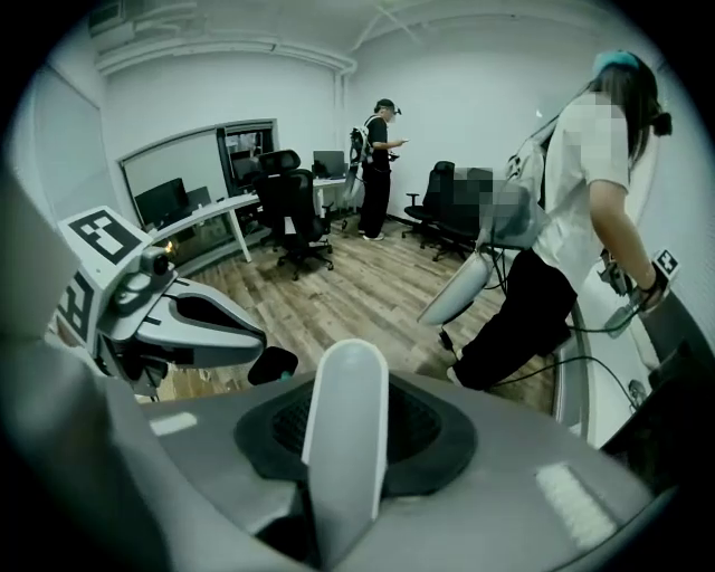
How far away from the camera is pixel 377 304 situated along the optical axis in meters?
1.422

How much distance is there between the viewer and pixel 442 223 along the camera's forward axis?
179.7 cm

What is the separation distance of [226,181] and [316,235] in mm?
1930

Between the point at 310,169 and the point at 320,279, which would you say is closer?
the point at 320,279

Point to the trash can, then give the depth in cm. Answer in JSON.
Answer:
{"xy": [270, 365], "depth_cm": 76.7}

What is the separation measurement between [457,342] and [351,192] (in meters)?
2.218

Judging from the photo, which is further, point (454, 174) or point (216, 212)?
point (454, 174)

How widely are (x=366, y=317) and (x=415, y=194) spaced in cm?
195.2

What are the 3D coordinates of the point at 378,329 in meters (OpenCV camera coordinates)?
(0.168, 0.302, 1.231)

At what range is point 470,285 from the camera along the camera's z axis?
1.682ft

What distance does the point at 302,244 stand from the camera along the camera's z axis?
148.1 centimetres

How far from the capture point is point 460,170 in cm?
176.8

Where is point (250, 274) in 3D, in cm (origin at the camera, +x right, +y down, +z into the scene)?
(-123.0, -16.8, 180.0)

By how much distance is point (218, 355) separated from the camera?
10.8 centimetres

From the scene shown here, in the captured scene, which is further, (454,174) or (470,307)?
(454,174)

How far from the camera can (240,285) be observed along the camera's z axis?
5.401ft

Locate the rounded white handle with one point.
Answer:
(344,441)

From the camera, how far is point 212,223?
2248mm

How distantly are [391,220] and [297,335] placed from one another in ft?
9.065
